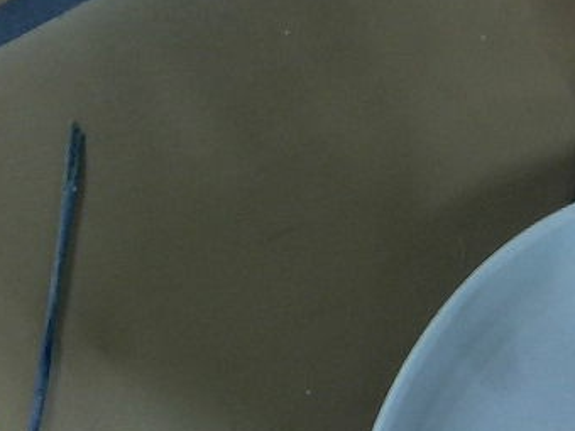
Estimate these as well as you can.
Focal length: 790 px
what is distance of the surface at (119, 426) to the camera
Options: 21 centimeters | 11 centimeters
21 centimeters
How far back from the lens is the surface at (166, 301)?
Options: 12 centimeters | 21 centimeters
21 centimeters
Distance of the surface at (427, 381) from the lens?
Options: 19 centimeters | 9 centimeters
19 centimeters
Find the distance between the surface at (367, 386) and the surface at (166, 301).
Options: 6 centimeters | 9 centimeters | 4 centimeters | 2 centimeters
6 centimeters
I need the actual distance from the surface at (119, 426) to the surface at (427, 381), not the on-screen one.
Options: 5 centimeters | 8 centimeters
8 centimeters
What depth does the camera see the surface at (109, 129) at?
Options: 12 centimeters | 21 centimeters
21 centimeters
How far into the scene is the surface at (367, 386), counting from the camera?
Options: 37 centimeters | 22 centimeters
22 centimeters
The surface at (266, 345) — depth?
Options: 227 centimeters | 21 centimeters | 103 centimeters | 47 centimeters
21 centimeters
